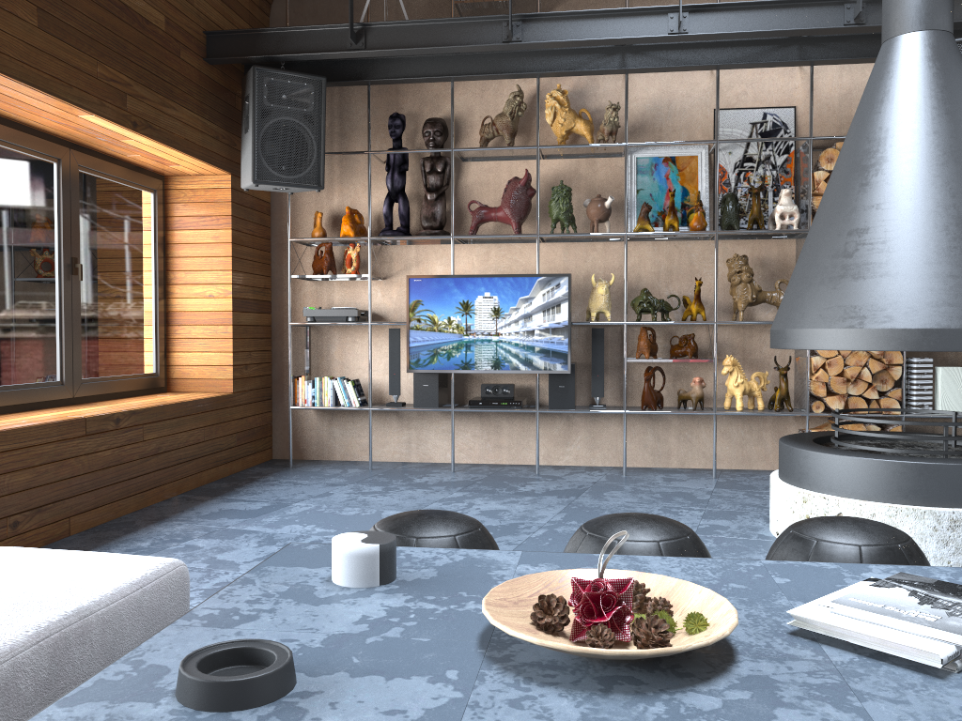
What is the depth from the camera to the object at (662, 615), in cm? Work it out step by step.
Opposite edges: (634, 613), (678, 629)
Actual size across the line of sight ≈ 7.4 cm
Size in the image = √((678 − 634)² + (629 − 613)²) = 47 px
Focal length ≈ 830 px
Distance = focal length × actual size ÷ size in the image = 830 × 7.4 ÷ 47 = 130.7 cm
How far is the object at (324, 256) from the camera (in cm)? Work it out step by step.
Opposite edges: (324, 242), (324, 274)
Actual size across the line of sight ≈ 22.4 cm
Size in the image = 274 − 242 = 32 px
Distance = focal length × actual size ÷ size in the image = 830 × 22.4 ÷ 32 = 581.0 cm
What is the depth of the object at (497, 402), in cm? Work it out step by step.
Opposite edges: (468, 402), (522, 404)
Actual size across the line of sight ≈ 36.9 cm
Size in the image = √((522 − 468)² + (404 − 402)²) = 54 px
Distance = focal length × actual size ÷ size in the image = 830 × 36.9 ÷ 54 = 567.2 cm
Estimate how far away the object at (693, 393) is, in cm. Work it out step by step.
Opposite edges: (693, 378), (693, 410)
Actual size across the line of sight ≈ 21.1 cm
Size in the image = 410 − 378 = 32 px
Distance = focal length × actual size ÷ size in the image = 830 × 21.1 ÷ 32 = 547.3 cm
